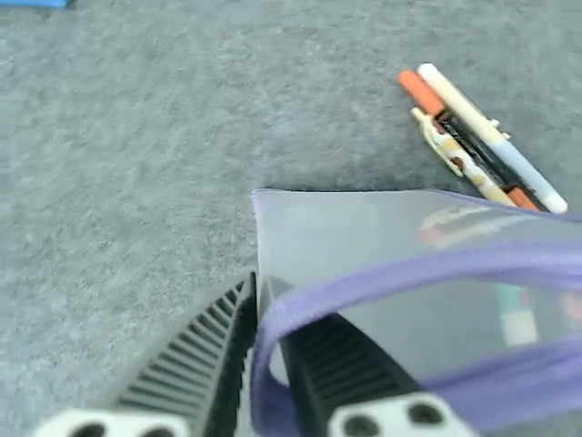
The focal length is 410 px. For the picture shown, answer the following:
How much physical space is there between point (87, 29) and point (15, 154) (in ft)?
0.377

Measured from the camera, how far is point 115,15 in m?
0.334

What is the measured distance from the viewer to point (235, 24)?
12.88 inches

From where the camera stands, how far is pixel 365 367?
0.297 ft

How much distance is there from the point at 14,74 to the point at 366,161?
0.289 m

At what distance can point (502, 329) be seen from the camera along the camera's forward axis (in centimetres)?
24.8

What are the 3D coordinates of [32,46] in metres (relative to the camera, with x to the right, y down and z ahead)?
(-0.209, -0.140, 0.333)

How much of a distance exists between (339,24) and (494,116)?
0.448 ft

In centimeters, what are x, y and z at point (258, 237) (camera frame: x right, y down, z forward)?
(-2.1, 1.2, 27.7)

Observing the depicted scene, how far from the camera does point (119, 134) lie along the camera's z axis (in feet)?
1.032

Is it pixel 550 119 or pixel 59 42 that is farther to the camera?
pixel 59 42

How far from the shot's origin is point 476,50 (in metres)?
0.312

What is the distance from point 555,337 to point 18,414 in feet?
1.144

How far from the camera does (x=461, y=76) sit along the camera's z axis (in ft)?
1.011

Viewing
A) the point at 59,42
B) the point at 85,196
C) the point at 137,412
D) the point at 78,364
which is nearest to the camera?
the point at 137,412

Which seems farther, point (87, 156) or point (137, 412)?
point (87, 156)

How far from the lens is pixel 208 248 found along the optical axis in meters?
0.294
